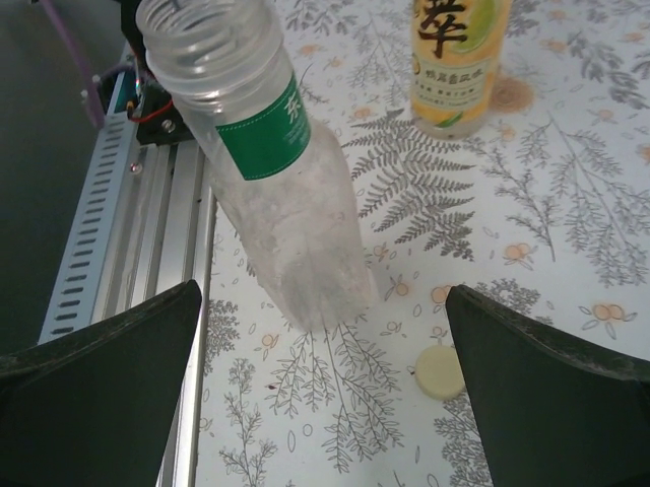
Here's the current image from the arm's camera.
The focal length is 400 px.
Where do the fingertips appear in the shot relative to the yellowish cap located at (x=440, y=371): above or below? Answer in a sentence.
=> The fingertips appear above the yellowish cap located at (x=440, y=371) in the shot.
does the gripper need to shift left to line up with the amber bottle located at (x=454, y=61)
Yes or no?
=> No
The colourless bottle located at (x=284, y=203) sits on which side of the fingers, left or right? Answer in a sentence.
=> Horizontally, the colourless bottle located at (x=284, y=203) is offset from the gripper to the left.
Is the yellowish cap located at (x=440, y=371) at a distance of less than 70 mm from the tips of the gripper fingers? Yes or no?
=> No
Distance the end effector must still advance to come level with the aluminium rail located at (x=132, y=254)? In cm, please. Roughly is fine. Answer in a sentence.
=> Counting only the direction the gripper points, the aluminium rail located at (x=132, y=254) is ahead of the jaw tips by 12 cm.
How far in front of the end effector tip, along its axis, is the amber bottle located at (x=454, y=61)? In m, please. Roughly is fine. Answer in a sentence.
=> The amber bottle located at (x=454, y=61) lies ahead of the gripper tips, along the gripper axis, by 0.18 m.
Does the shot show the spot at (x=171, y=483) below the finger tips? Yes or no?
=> Yes.
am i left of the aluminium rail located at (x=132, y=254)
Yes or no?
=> No
